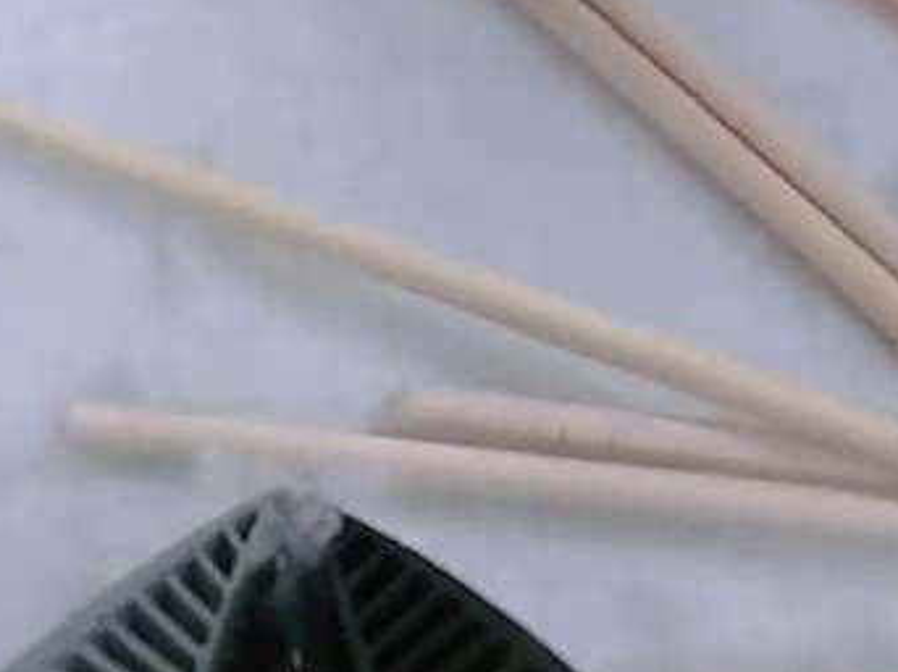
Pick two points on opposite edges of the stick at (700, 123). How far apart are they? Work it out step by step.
Real size ≈ 1.1 cm
Opposite edges: (681, 145), (737, 83)
Size in pixels = √((737 - 681)² + (145 - 83)²) = 84 px
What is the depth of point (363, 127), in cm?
15.4
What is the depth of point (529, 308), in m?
0.15
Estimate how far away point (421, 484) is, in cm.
14.1
